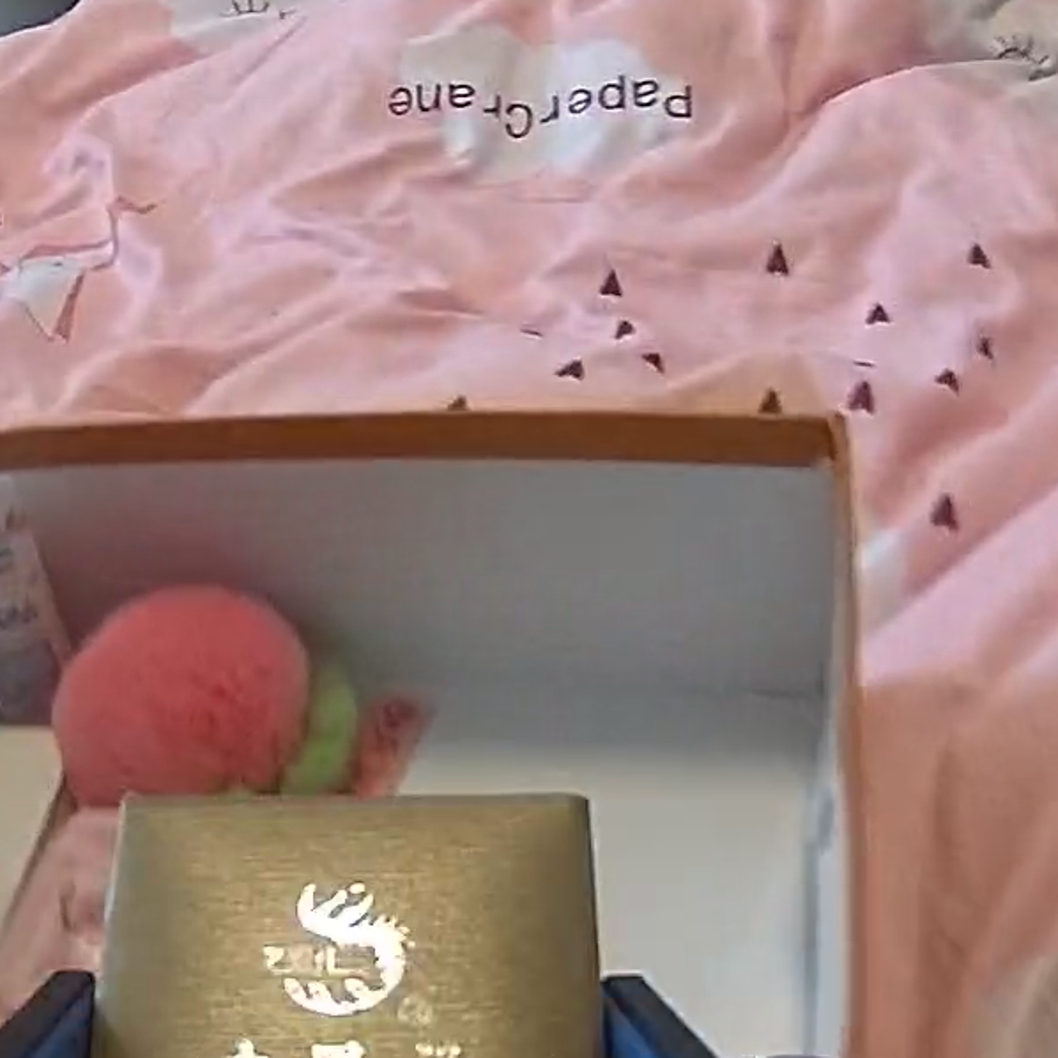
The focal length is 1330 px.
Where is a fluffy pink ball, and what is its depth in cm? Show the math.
Position in the image: (181, 699)
Endpoints: (53, 705), (309, 680)
Span in the image = sqrt((309 - 53)^2 + (705 - 680)^2) = 257 px
True span: about 7.9 cm
Depth = focal length * true span / span in the image = 1330 * 7.9 / 257 = 40.9 cm
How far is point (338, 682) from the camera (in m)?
0.419
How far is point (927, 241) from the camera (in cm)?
54.4
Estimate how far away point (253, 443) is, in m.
0.381
